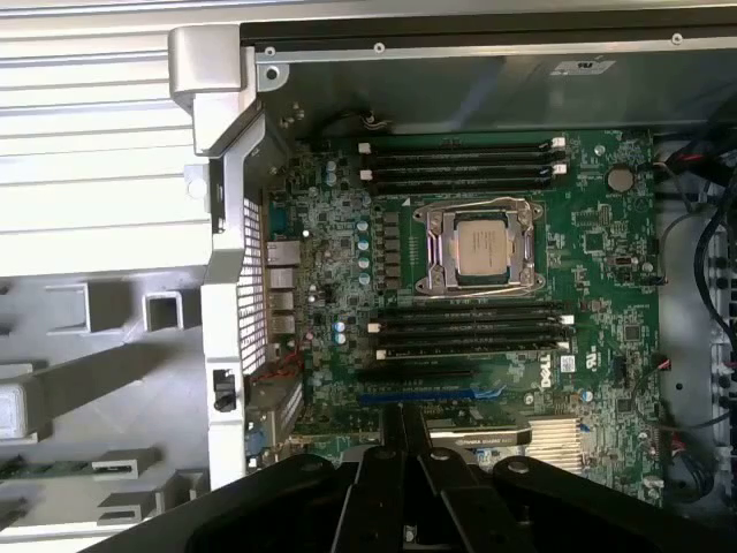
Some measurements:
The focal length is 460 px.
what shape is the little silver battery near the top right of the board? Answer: round, like a coin
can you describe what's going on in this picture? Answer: it's a view down into an open dell computer case, with the motherboard, processor and memory slots exposed. a dark gripper reaches in from the bottom edge, and there are loose cables along the right side. on the left there's a light-coloured metal and plastic part of the case.
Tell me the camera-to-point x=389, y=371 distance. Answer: 14.1 inches.
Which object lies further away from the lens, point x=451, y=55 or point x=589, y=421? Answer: Point x=589, y=421, by depth.
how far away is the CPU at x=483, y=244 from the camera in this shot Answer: Roughly 13.8 inches from the viewpoint.
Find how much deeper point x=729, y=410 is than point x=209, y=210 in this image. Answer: Point x=729, y=410 is farther by 5.0 inches.
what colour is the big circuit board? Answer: the circuit board is green.
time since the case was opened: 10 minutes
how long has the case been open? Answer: 10 minutes
